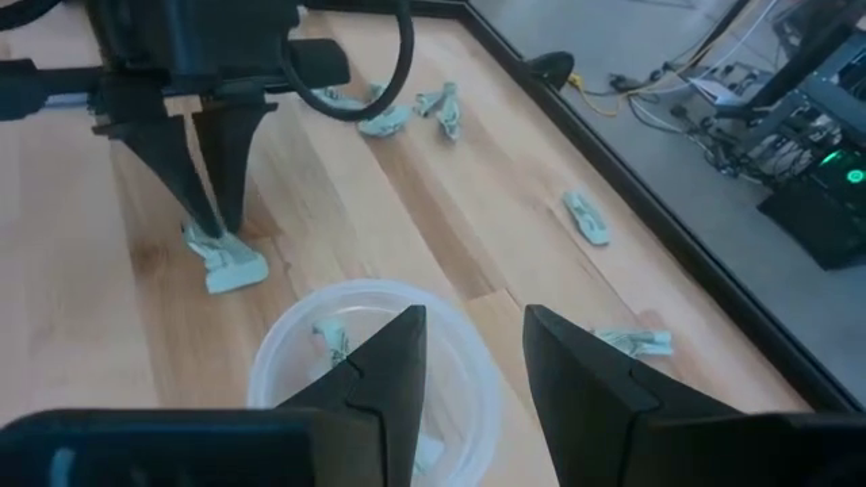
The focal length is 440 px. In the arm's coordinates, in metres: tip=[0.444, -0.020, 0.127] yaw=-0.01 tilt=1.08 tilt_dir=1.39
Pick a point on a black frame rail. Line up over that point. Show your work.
Black frame rail: pixel (807, 376)
Spot straight below the gripper: (366, 460)
Gap right in the image ~ 0.329 m
Gap up in the image ~ 0.080 m
Image right, in the arm's axes = (cos(yaw), sin(yaw)) = (cos(-0.01), sin(-0.01)) = (1.000, -0.010)
Image up, in the arm's axes = (-sin(yaw), cos(yaw)) = (0.010, 1.000)
Move = gap right * image right + gap up * image up = 0.329 * (1.000, -0.010) + 0.080 * (0.010, 1.000) = (0.330, 0.077) m
Goal = tip + move = (0.444, -0.020) + (0.330, 0.077) = (0.774, 0.057) m
Length of the move = sqrt(0.330**2 + 0.077**2) = 0.339 m
Lined up before moving (within 0.02 m)? 0.339 >= 0.02, so no
